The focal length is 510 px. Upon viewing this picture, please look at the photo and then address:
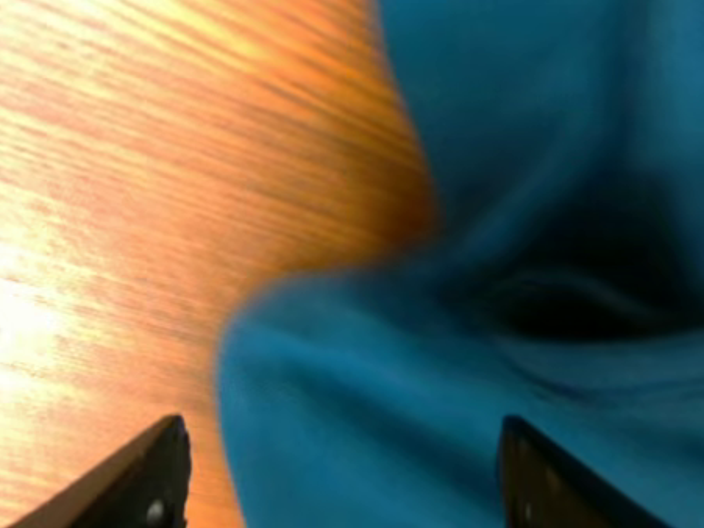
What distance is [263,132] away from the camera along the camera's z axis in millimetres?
116

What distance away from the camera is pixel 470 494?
0.148 meters

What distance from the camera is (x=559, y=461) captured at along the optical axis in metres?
0.074

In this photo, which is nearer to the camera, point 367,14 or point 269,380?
point 367,14

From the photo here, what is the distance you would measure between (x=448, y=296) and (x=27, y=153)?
105 mm

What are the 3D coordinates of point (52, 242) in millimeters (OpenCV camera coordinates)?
(-71, -5, 119)

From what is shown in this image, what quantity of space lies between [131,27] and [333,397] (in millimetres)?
100

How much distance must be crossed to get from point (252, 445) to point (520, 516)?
8.1cm

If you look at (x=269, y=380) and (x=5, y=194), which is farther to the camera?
(x=269, y=380)

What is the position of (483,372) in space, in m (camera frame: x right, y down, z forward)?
(0.034, 0.028, 0.133)

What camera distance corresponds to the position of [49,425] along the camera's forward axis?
0.448 ft

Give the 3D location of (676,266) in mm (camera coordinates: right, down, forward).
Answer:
(85, 1, 132)

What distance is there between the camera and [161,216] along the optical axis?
0.120 meters

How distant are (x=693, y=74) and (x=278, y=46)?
95 mm

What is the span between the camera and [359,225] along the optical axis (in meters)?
0.128

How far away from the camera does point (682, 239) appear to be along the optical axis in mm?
129

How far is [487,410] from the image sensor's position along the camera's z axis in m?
0.137

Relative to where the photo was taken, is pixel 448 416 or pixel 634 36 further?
pixel 448 416

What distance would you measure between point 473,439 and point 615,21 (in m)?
0.110

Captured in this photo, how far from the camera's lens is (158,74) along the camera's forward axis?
0.109 m

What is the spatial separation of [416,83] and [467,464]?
105 millimetres
